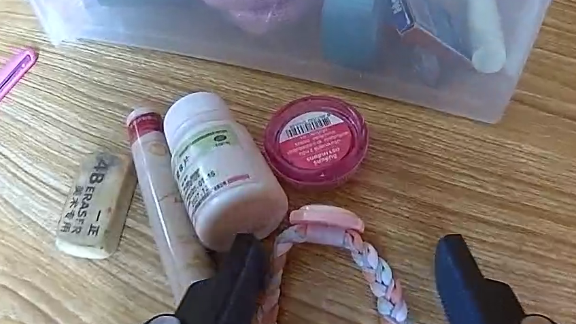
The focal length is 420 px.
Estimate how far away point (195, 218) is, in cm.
11.2
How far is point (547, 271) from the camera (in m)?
0.122
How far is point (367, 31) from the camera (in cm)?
14.2
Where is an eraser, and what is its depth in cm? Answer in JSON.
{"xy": [95, 211], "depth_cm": 12.8}
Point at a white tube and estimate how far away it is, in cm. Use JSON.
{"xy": [484, 20], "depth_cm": 12.2}
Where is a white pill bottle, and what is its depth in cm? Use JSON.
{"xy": [231, 192], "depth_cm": 11.2}
